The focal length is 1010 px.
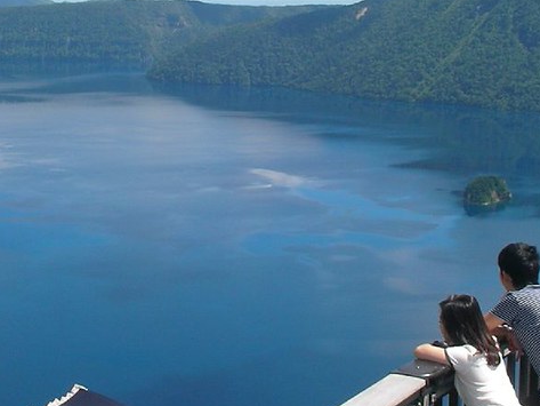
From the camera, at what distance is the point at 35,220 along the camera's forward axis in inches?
2458

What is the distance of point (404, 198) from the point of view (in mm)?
69098

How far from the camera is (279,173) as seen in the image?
79.1 m

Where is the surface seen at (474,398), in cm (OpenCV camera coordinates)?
(78, 74, 392)

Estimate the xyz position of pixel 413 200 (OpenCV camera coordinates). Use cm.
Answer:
(970, -17, 6848)

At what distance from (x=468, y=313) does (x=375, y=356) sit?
35991 millimetres

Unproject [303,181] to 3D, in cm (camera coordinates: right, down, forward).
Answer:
(247, -163, 7567)

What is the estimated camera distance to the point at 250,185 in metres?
74.0

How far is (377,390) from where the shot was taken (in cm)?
388

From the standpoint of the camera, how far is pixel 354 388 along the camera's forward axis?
36.2 meters

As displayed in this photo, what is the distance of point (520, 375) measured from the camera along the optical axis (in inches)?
184

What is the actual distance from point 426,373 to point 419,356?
0.08 meters

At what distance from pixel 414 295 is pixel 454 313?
43.2m

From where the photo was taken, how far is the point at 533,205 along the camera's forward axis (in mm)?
66599

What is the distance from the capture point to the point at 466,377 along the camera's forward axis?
3.93m

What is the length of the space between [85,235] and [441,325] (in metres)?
56.3
